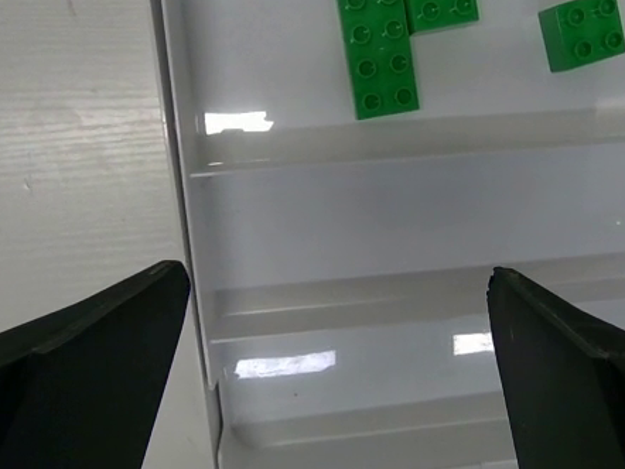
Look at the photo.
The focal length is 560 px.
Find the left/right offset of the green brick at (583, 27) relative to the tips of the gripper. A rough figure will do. Right by 12 cm.
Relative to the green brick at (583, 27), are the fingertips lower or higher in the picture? Lower.
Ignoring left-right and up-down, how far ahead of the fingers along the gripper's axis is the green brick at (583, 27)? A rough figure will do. 16 cm.
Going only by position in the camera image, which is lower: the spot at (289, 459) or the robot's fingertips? The spot at (289, 459).
